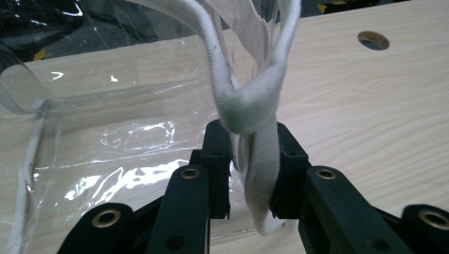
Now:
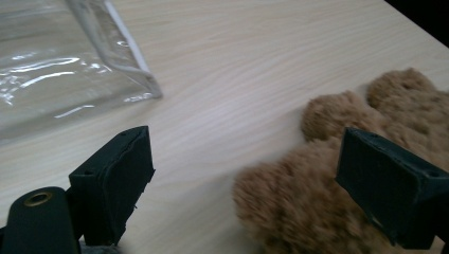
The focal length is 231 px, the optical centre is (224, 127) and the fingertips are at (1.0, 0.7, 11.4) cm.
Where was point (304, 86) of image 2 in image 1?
[430, 178]
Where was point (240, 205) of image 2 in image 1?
out of view
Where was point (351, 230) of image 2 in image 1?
out of view
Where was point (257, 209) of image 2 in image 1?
out of view
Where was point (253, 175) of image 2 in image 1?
out of view
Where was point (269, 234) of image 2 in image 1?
out of view
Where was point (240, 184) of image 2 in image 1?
out of view
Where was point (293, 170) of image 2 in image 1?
out of view
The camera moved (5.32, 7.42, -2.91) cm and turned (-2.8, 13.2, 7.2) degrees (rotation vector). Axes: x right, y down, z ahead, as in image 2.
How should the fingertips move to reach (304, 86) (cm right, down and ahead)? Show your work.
Match in image 1: (430, 178)
Lens distortion: small
Corrected for the turn = (430, 178) rotated by (2.8, -13.2, -7.2) degrees = (352, 140)
Disparity in y = 140 - 86 = 54 px
Pixels from centre = 140 - 127 = 13 px
Depth = (focal length × move down - pixels from centre × move ahead) / disparity = (231 × 7.42 - 13 × (-2.91)) / 54 = (1714.02 - (-37.83)) / 54 = 1751.85 / 54 = 32.4 cm
Right of the camera = (x - centre x) × depth / focal length = (304 - 224) × 32.4 / 231 = 11.2 cm
Down from the camera = (y - centre y) × depth / focal length = (86 - 127) × 32.4 / 231 = -5.8 cm
Offset = (right, down, depth) - fingertips = (11.2, -5.8, 32.4) - (1.0, 0.7, 11.4) = (10.2, -6.5, 21.0) cm
Between the fingers? no
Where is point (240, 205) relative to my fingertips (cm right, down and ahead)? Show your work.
Match in image 1: out of view, so can't triangulate
Depth by eye ≈ 15.9 cm
Right of the camera = (x - centre x) × depth / focal length = (240 - 224) × 15.9 / 231 = 1.1 cm
Down from the camera = (y - centre y) × depth / focal length = (205 - 127) × 15.9 / 231 = 5.4 cm
Offset = (right, down, depth) - fingertips = (1.1, 5.4, 15.9) - (1.0, 0.7, 11.4) = (0.1, 4.7, 4.5) cm
Between the fingers? no
